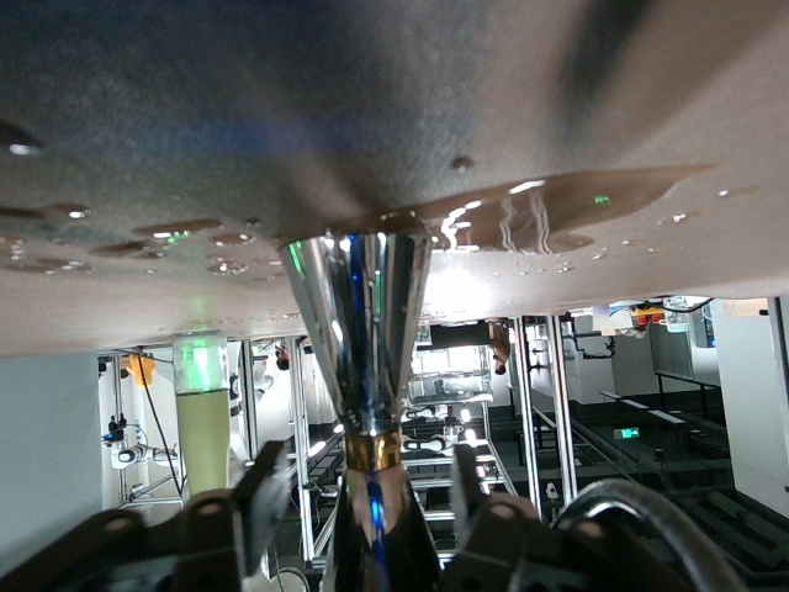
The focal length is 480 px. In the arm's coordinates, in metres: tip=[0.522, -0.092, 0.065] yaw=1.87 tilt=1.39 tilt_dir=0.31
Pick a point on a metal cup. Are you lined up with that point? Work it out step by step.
Metal cup: pixel (363, 328)
Going straight down, the gripper lands at: (348, 285)
Gap right in the picture ≈ 0.008 m
Gap up in the picture ≈ 0.057 m, after correcting for the viewing angle (in raw pixels, the point is below the landing spot)
Picture right, in the arm's axes = (cos(yaw), sin(yaw)) = (cos(1.87), sin(1.87)) = (-0.295, 0.956)
Picture up, in the arm's axes = (-sin(yaw), cos(yaw)) = (-0.956, -0.295)
Move = gap right · picture right + gap up · picture up = 0.008 · (-0.295, 0.956) + 0.057 · (-0.956, -0.295) = (-0.057, -0.009) m
Goal = tip + move = (0.522, -0.092) + (-0.057, -0.009) = (0.465, -0.101) m
Length of the move = √((-0.057)² + (-0.009)²) = 0.058 m
Lined up (within 0.02 m)? 0.058 ≥ 0.02, so no
